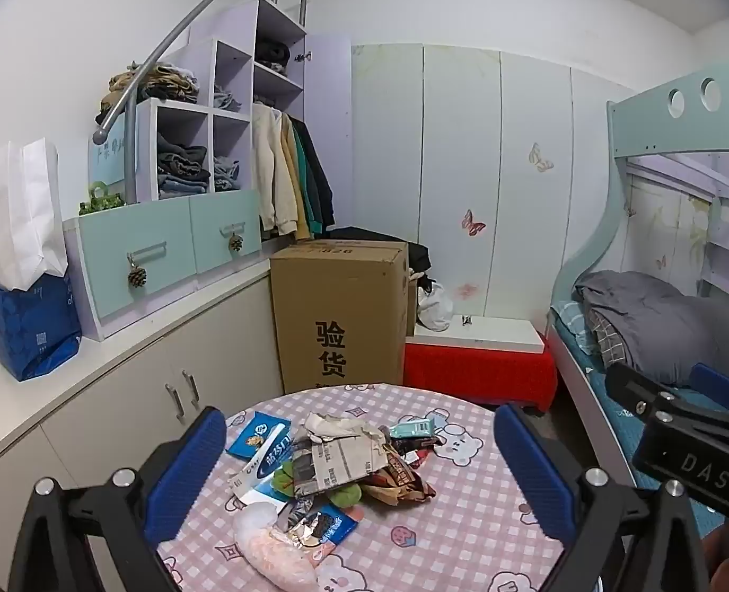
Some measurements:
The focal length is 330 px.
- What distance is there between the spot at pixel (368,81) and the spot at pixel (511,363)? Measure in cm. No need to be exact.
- Somewhere around 157 centimetres.
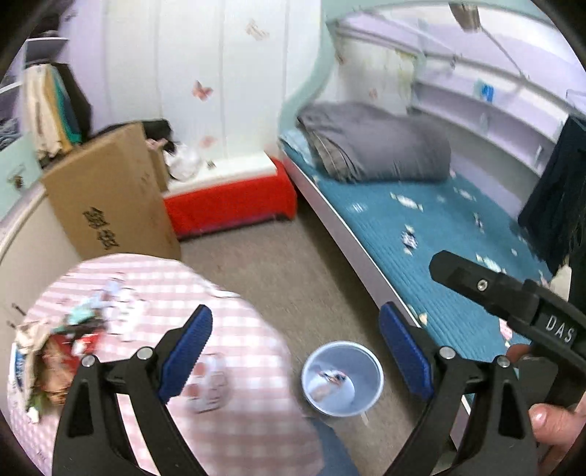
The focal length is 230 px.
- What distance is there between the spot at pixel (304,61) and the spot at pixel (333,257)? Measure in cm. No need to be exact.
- Somewhere around 129 centimetres.
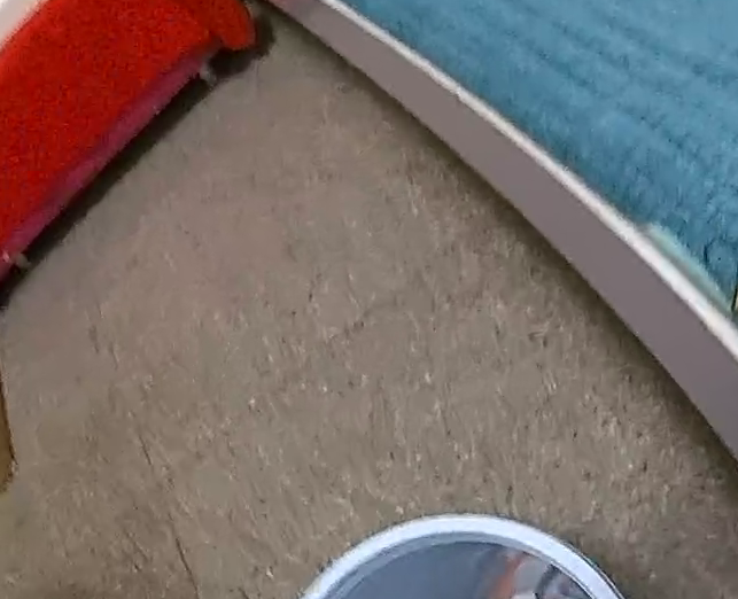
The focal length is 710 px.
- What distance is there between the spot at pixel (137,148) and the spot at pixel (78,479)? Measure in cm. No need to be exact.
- Somewhere around 63 centimetres.
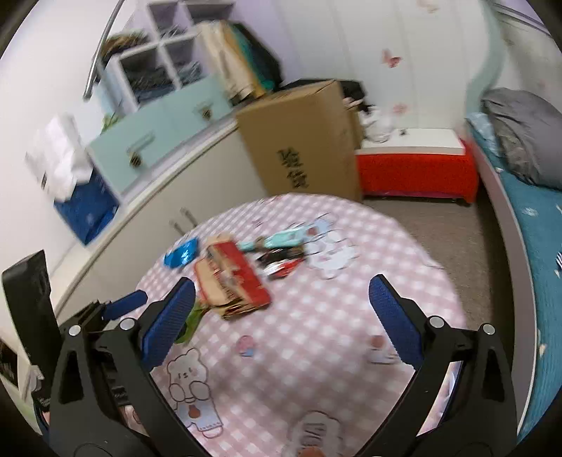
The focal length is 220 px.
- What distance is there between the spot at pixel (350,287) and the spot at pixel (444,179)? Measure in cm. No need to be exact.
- Somewhere around 118 centimetres.
